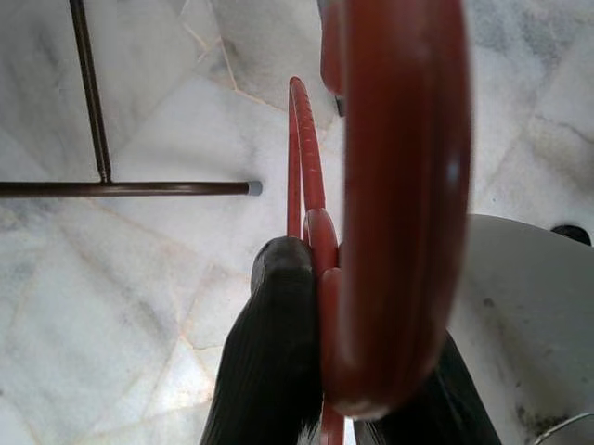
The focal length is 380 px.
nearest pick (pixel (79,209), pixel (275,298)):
pixel (275,298)
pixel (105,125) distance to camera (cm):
66.1
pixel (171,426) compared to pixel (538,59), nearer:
pixel (538,59)
